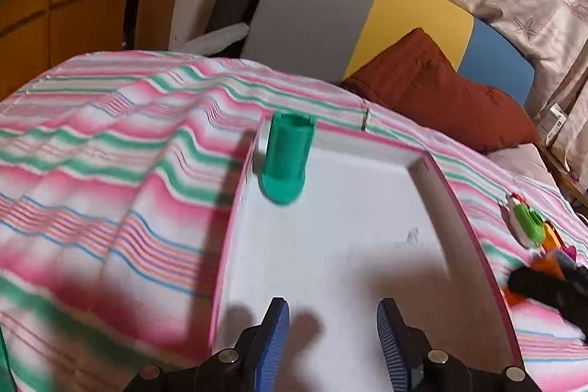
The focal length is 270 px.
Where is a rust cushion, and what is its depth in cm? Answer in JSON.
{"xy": [410, 78], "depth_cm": 49.1}
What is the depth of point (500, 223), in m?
0.320
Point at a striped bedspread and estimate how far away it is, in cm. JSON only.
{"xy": [114, 158], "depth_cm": 18.4}
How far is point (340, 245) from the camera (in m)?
0.198
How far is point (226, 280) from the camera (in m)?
0.138
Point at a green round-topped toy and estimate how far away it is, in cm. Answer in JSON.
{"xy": [290, 138], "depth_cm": 18.9}
